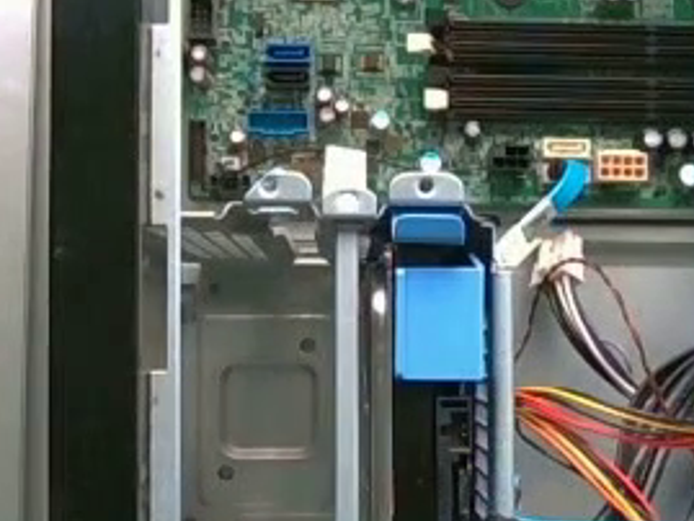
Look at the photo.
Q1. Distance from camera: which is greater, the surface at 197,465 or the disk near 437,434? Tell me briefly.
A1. That's the surface at 197,465.

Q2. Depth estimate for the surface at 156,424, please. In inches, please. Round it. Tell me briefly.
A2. Depth: 9 inches.

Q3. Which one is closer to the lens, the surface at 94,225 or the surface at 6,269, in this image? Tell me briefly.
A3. The surface at 94,225, I think.

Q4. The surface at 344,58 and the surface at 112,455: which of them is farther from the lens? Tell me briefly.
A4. I think the surface at 344,58.

